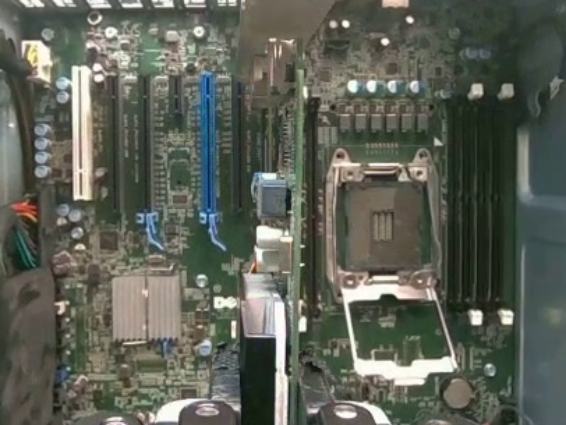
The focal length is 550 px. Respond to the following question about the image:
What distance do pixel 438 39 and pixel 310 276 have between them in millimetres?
181

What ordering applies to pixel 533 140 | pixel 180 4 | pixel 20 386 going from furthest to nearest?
1. pixel 533 140
2. pixel 180 4
3. pixel 20 386

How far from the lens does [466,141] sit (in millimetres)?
378

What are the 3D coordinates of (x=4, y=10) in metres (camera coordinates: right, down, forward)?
(-0.171, -0.125, 0.321)

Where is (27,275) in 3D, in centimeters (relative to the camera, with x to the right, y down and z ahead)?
(-14.3, 3.5, 29.6)

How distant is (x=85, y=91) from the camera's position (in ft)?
1.127

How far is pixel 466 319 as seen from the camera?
14.46 inches

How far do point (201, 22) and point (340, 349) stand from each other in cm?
23.7

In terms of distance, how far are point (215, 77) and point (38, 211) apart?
14.2cm

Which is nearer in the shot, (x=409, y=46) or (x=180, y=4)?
(x=180, y=4)

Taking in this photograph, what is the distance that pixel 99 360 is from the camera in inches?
14.22

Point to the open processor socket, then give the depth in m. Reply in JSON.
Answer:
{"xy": [382, 225], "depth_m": 0.374}

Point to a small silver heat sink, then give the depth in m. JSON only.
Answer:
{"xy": [145, 308], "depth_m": 0.358}

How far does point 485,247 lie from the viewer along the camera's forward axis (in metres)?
0.381

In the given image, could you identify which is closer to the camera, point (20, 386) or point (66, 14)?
point (20, 386)

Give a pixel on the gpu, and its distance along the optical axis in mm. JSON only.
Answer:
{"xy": [262, 361], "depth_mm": 130}

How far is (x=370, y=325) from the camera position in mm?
379

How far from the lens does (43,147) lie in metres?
0.346

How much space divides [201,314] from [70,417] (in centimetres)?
11.3

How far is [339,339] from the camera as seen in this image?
375 millimetres
